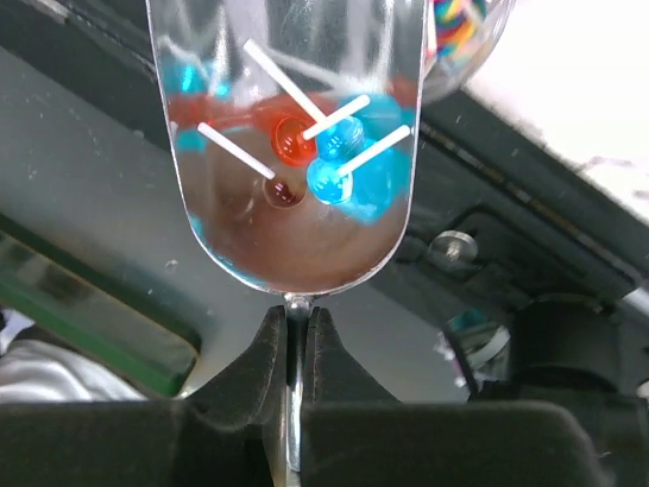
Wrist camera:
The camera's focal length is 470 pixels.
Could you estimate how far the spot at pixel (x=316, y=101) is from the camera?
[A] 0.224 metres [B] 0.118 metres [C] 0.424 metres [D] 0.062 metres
B
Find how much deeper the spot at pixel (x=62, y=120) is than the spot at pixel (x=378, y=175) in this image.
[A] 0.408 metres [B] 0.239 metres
B
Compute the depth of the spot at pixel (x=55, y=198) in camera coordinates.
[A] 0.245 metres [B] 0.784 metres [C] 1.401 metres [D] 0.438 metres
D
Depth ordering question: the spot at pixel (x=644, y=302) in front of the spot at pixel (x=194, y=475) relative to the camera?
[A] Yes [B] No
B
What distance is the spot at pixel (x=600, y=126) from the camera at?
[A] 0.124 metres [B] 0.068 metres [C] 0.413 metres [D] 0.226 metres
D
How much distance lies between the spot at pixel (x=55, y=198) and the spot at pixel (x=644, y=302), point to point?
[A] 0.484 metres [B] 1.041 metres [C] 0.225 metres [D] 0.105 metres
A
